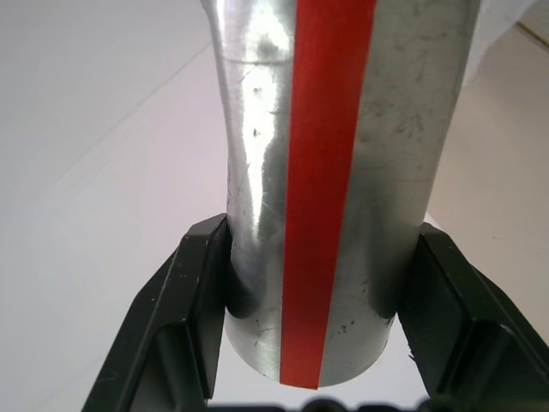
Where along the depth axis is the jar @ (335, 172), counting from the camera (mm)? 60
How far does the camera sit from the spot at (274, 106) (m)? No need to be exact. 0.06
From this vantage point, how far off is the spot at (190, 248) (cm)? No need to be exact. 7
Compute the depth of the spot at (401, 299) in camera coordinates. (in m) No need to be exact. 0.09
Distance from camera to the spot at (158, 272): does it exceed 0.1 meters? No
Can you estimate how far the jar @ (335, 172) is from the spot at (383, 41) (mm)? 22
